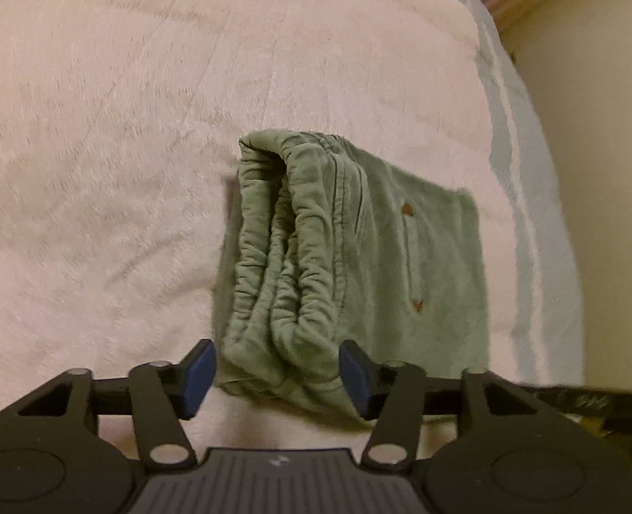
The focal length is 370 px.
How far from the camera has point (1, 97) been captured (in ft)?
0.665

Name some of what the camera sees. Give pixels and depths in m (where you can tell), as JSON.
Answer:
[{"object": "pink bedspread", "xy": [61, 179], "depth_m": 0.216}, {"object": "cream wall", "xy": [610, 89]}]

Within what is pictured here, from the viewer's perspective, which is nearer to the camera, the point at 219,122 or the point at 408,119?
the point at 219,122

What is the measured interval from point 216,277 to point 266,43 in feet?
0.935

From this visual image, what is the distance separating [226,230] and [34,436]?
0.721 ft

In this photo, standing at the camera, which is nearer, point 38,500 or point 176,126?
point 38,500

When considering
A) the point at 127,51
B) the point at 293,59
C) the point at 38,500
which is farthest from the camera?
the point at 293,59

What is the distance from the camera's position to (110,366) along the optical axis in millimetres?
195

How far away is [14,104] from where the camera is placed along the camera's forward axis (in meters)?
0.208

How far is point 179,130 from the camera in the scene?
279mm

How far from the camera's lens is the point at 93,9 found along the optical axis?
0.272 m

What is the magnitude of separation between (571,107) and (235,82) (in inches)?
60.42

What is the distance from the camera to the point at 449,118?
19.88 inches

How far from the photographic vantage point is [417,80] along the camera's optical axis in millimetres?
493

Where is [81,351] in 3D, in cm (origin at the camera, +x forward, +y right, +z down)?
(19.0, -14.3, 5.8)

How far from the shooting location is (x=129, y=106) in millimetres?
262

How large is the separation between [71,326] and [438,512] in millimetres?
225

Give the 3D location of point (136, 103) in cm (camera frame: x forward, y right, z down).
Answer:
(26.6, -14.8, -13.1)
